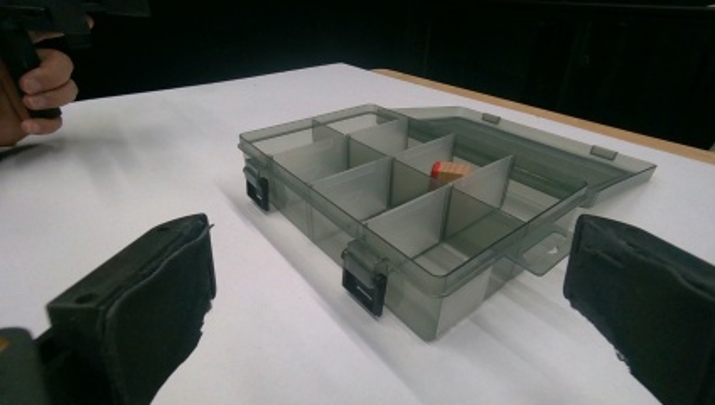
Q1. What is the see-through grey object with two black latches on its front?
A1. It is a plastic organizer box with its lid open.

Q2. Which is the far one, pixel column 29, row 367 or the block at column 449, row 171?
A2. The block at column 449, row 171 sits farther back.

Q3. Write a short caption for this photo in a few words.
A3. Open divided plastic case on a white table

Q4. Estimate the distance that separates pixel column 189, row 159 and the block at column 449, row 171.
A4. That's roughly 23.4 centimetres.

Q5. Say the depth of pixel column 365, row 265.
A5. 16.5 centimetres or so.

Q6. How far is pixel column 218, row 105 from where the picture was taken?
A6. Around 46.9 centimetres.

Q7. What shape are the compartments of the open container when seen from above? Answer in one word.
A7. Rectangular

